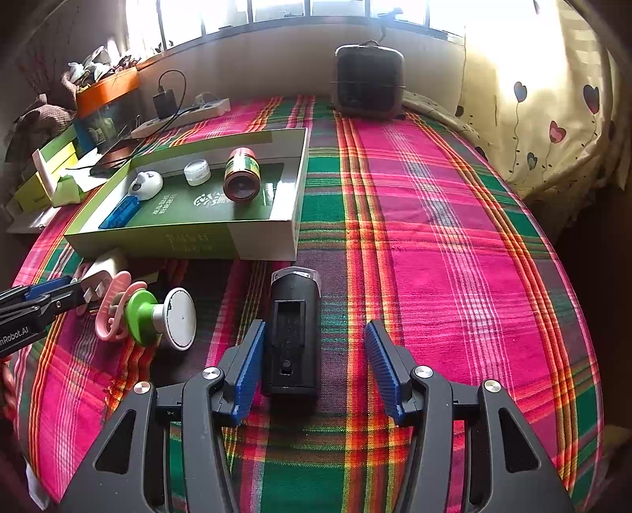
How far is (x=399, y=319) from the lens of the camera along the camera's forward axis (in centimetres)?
12.9

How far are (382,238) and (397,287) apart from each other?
0.041 m

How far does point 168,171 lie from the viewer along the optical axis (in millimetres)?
247

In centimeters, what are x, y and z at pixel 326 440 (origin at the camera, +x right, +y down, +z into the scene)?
(0.6, 8.1, 9.1)

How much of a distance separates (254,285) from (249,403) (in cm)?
8.1

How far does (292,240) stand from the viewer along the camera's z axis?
144 millimetres

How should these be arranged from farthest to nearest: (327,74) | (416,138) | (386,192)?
(327,74), (416,138), (386,192)

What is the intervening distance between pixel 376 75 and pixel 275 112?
19.9 cm

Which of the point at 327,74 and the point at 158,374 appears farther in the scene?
the point at 327,74

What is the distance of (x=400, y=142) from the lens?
282mm

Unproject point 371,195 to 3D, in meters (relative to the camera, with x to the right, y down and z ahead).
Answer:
(0.049, -0.060, 0.201)

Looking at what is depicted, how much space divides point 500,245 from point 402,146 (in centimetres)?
18.2

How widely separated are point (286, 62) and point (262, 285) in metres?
0.569

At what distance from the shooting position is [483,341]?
115mm

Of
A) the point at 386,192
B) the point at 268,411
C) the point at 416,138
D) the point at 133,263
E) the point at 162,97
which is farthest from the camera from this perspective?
the point at 162,97

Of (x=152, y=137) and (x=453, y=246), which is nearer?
(x=453, y=246)

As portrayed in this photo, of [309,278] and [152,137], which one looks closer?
[309,278]

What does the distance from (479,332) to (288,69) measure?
2.043 ft

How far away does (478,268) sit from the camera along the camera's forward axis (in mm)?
149

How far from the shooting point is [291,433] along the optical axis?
0.308 feet

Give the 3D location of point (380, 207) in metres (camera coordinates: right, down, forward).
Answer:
(0.054, -0.047, 0.191)

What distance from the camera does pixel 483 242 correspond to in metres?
0.164

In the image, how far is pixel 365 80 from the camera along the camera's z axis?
295mm
